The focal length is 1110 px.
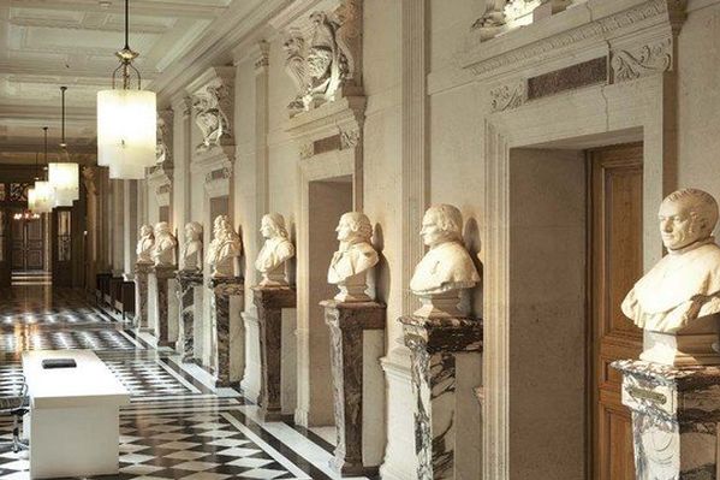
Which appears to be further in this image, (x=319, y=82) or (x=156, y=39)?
(x=156, y=39)

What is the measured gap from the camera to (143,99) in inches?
333

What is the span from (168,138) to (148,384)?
609cm

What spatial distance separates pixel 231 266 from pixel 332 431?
157 inches

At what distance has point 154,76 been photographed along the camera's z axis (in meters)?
18.2

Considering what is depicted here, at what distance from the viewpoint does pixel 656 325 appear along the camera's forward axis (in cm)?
470

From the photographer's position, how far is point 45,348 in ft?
58.1

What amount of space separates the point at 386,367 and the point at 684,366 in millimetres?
4228

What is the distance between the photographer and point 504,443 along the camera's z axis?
22.0 feet

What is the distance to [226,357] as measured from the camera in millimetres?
13586

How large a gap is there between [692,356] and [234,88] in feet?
33.7

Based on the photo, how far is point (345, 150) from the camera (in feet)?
31.5

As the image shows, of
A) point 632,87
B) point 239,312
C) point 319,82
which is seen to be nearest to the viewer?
point 632,87

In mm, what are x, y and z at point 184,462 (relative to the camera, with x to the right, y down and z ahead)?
(-1461, 1852, 9211)

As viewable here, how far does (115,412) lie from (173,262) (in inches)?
387

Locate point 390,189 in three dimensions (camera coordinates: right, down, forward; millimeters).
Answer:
(236, -397, 8688)

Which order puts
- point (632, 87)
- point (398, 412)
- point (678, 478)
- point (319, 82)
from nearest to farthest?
point (678, 478), point (632, 87), point (398, 412), point (319, 82)

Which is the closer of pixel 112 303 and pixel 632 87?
pixel 632 87

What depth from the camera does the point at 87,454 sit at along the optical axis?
8664 millimetres

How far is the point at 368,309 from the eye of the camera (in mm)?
8789

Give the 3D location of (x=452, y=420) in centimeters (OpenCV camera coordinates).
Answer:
(59, 115, 704)

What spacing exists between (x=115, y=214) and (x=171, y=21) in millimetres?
15904

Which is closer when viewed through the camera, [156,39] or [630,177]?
[630,177]
